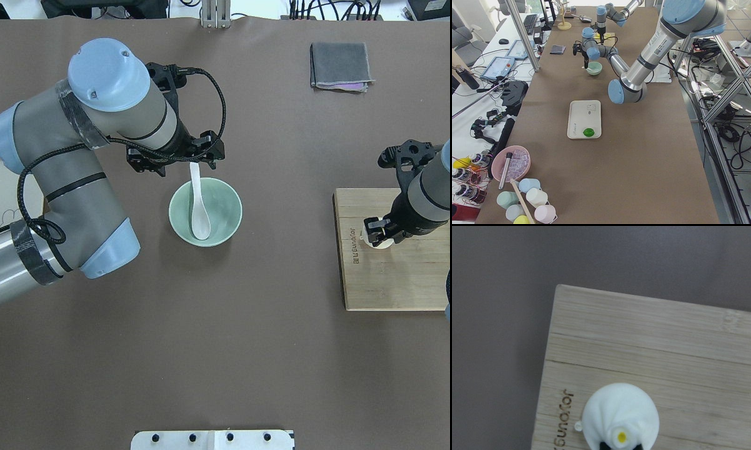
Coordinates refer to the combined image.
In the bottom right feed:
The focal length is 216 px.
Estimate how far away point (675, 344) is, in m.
0.178
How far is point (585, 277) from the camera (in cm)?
19.3
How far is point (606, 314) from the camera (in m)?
0.180
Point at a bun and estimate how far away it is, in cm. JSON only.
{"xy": [620, 420], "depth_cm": 14.4}
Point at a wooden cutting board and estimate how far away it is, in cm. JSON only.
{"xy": [648, 333], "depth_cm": 17.8}
